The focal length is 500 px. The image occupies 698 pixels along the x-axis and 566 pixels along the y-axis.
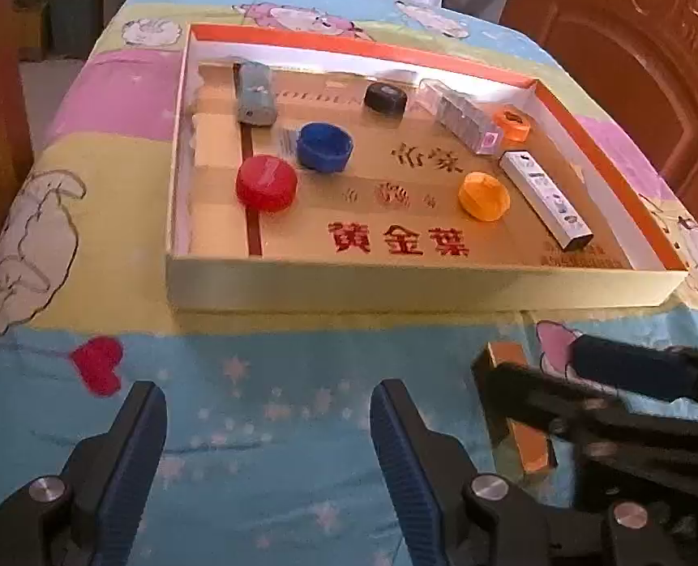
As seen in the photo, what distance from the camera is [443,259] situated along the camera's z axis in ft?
0.825

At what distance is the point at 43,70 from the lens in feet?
4.569

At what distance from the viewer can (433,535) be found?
75mm

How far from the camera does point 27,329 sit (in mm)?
162

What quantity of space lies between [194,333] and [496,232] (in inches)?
7.02

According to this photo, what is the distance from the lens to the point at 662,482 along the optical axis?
0.085 metres

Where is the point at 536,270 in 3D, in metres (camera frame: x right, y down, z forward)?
(0.086, -0.005, 0.218)

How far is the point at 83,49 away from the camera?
146.9 cm

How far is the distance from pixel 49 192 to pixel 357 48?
0.248 meters

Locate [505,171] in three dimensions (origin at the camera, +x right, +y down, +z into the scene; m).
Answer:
(0.106, -0.073, 0.317)

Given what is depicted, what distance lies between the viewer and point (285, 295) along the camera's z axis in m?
0.195

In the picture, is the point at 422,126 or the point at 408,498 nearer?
the point at 408,498

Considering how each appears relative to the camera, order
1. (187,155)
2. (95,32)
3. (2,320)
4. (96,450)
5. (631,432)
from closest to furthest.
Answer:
(96,450) → (631,432) → (2,320) → (187,155) → (95,32)

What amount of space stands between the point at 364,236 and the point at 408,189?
50 millimetres

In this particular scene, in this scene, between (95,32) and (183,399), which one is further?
(95,32)

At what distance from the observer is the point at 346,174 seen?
0.890 feet

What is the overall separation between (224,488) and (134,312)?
0.257ft

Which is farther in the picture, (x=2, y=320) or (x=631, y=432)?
(x=2, y=320)

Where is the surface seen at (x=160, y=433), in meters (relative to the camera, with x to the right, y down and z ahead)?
(-0.043, 0.036, 0.107)

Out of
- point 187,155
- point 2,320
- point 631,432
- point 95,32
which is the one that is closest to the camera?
point 631,432

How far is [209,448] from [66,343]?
68mm

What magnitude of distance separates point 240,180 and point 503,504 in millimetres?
196

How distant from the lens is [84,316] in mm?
174
